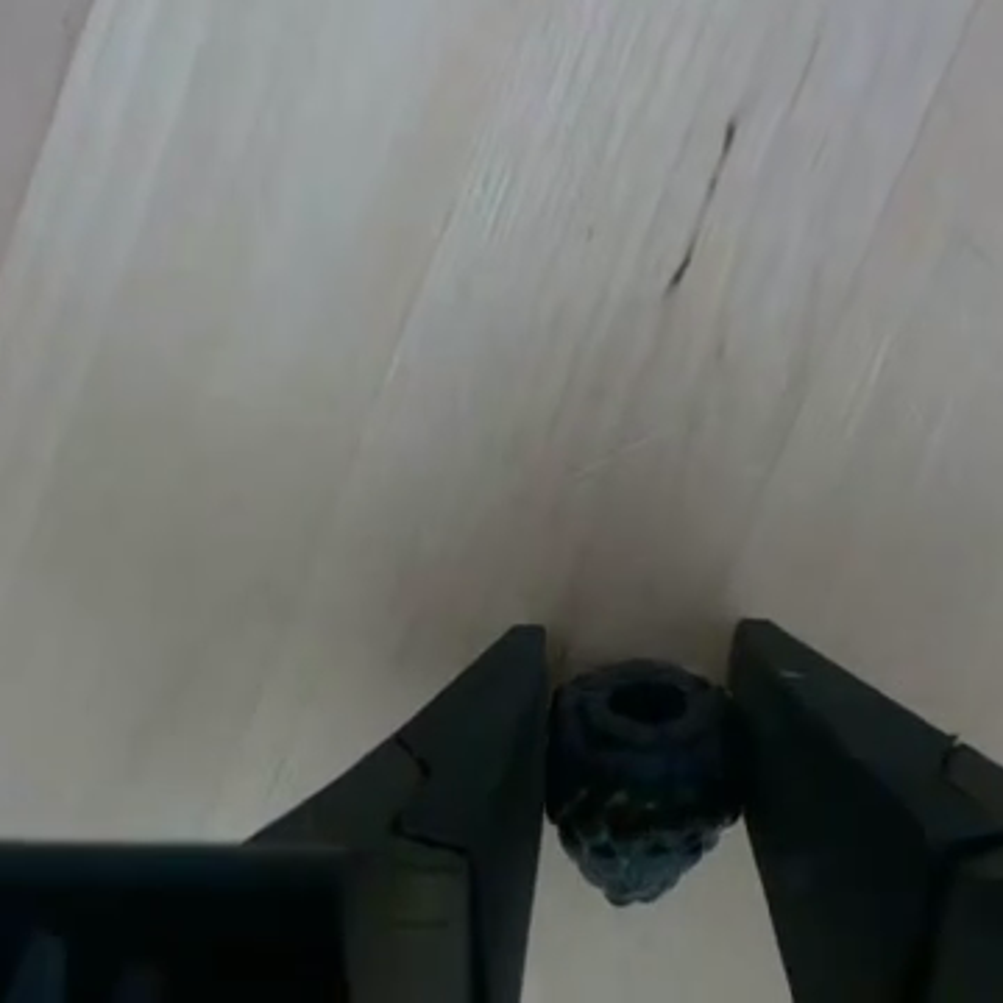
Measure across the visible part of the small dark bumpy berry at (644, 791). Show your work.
Physical size ≈ 2.4 cm
Edge pixels: (644, 661), (644, 901)
Apparent size = 901 − 661 = 240 px
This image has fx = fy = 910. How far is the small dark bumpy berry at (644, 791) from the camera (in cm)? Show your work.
Distance = focal length × physical size / apparent size = 910 × 2.4 / 240 = 9.1 cm
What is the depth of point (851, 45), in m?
0.10
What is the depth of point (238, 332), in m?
0.10
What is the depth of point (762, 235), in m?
0.10
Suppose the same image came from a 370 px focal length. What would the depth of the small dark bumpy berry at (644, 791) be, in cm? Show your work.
Distance = focal length × physical size / apparent size = 370 × 2.4 / 240 = 3.7 cm
